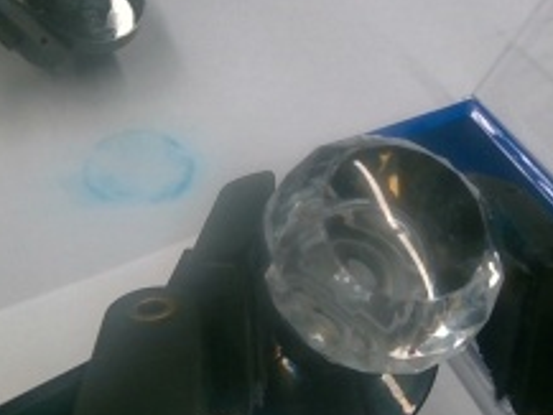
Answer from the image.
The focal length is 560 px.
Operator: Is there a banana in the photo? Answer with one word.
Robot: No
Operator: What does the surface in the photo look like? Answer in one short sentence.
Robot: It is a flat, white surface that looks like paper.
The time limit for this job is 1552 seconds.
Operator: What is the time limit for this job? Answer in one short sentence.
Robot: The time limit is 1552 seconds.
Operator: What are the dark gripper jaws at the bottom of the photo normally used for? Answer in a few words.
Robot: Grasping and holding objects
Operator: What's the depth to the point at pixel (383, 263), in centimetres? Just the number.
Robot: 8.2
